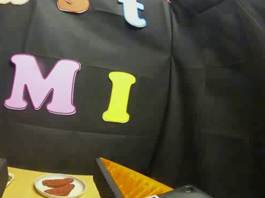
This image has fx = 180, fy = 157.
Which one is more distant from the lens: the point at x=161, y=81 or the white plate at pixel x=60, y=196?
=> The point at x=161, y=81.
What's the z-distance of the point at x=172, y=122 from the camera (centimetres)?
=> 97.4 cm.
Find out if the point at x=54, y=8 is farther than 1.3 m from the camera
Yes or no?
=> No.
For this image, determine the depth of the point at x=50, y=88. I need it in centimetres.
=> 71.9 cm.
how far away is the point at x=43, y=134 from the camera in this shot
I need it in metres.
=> 0.697 m.
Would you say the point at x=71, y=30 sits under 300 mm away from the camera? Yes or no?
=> No.
